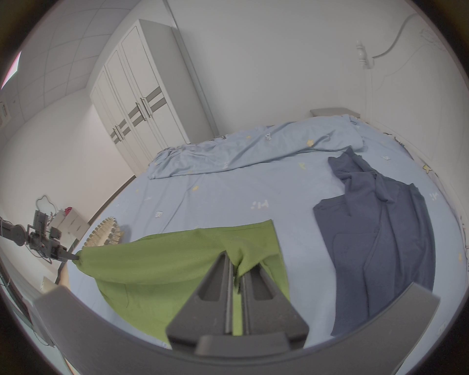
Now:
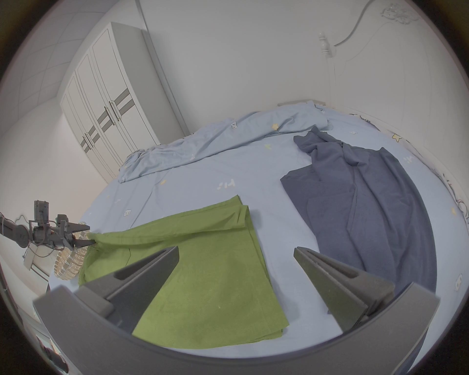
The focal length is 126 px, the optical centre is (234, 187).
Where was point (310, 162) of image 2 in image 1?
[342, 192]
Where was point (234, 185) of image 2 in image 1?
[267, 206]
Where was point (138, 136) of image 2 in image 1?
[168, 133]
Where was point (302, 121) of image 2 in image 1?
[338, 140]
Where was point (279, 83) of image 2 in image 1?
[312, 88]
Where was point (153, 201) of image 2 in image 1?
[186, 208]
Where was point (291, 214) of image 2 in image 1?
[318, 246]
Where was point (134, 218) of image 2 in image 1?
[167, 222]
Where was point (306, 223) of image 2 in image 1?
[330, 257]
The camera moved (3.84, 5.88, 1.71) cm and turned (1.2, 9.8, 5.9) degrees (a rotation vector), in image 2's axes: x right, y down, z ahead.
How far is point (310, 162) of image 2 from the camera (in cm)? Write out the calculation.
Match in image 1: (342, 192)
Lens distortion: too large to triangulate
Depth by eye ≈ 31.0 cm
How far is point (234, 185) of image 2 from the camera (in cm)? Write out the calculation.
Match in image 1: (267, 206)
Lens distortion: small
Without the rotation = (267, 206) rotated by (-1.2, -9.8, -5.9) degrees = (247, 206)
Disparity in y = 206 − 185 = 21 px
Pixels from centre = 206 − 187 = 19 px
Depth = (focal length × move down − pixels from centre × move ahead) / disparity = (126 × 5.88 − 19 × 1.71) / 21 = (740.88 − 32.49) / 21 = 708.39 / 21 = 33.7 cm
